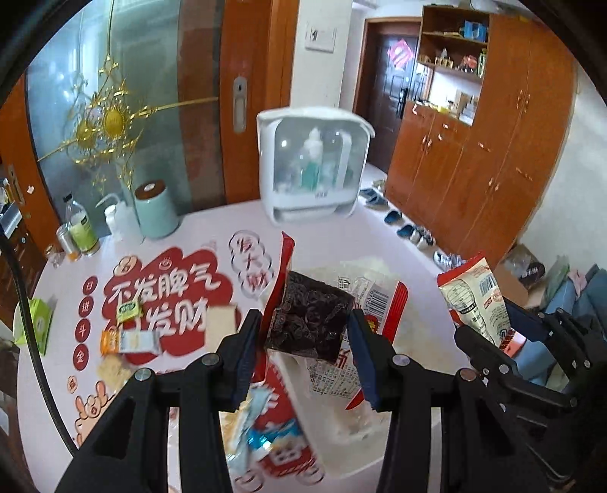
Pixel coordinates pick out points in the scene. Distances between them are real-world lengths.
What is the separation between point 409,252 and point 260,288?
392 millimetres

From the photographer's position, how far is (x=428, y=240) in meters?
1.666

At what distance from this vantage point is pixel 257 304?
16.92 inches

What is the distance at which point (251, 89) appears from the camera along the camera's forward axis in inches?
18.29

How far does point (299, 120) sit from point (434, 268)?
1.538m

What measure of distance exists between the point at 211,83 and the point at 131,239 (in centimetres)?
44.9

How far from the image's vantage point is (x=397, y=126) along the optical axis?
88.78 inches

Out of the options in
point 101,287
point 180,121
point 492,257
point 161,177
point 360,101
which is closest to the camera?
point 101,287

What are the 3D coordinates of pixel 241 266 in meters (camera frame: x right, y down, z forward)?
(-0.132, 0.021, 0.495)

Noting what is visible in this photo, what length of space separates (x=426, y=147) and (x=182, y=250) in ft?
6.198

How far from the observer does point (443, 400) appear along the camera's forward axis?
61 mm

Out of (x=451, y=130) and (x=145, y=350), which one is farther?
(x=451, y=130)

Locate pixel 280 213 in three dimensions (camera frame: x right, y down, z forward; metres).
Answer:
(-0.054, -0.107, 0.570)

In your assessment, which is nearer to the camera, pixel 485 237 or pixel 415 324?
pixel 415 324

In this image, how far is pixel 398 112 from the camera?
2.156 m

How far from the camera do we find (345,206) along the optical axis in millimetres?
619

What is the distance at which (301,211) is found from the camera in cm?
57.4
